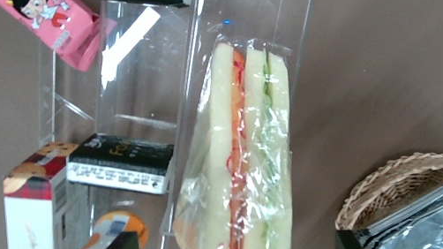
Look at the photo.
Prompt: Does the dark box at pixel column 121, row 163 lie closer than 26 centimetres to the tips of the claw? True or false?
Response: true

Prompt: How far should the fingers shift up or down, in the wrist frame, to be in line with the sandwich at pixel column 240, row 196? Measure in cm. Reply in plain English.
Response: Should be 1.0 centimetres up.

Prompt: After a 4 centimetres push forward along its pointing axis, is the end effector still shy of the sandwich at pixel column 240, row 196? True or false?
Response: false

